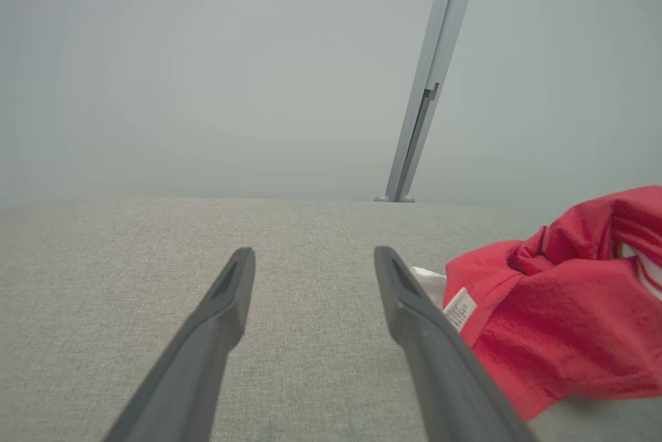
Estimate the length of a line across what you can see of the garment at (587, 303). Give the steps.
Physical size ≈ 12.3 cm
Edge pixels: (570, 209), (605, 398)
Size in the image = sqrt((605 - 570)^2 + (398 - 209)^2) = 192 px
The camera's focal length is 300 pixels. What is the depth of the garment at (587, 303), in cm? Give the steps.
Distance = focal length * physical size / size in the image = 300 * 12.3 / 192 = 19.2 cm
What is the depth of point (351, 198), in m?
0.75
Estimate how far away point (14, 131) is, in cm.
57.0
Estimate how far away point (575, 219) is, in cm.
20.5
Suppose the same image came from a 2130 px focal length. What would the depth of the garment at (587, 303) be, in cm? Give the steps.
Distance = focal length * physical size / size in the image = 2130 * 12.3 / 192 = 136.5 cm
